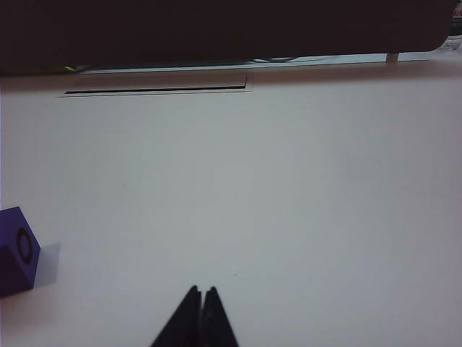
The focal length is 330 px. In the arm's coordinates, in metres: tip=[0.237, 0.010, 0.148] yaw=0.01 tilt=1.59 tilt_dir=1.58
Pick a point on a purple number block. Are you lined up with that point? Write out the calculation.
Purple number block: pixel (16, 251)
Where the gripper would land if lowered vertically: below the picture
Gap right in the picture ≈ -0.167 m
Gap up in the picture ≈ 0.122 m
Picture right, in the arm's axes = (cos(yaw), sin(yaw)) = (cos(0.01), sin(0.01)) = (1.000, 0.010)
Picture up, in the arm's axes = (-sin(yaw), cos(yaw)) = (-0.010, 1.000)
Move = gap right * picture right + gap up * picture up = -0.167 * (1.000, 0.010) + 0.122 * (-0.010, 1.000) = (-0.168, 0.120) m
Target = tip + move = (0.237, 0.010) + (-0.168, 0.120) = (0.069, 0.130) m
Length of the move = sqrt((-0.168)^2 + 0.120^2) = 0.206 m
Lined up (within 0.02 m)? 0.206 >= 0.02, so no
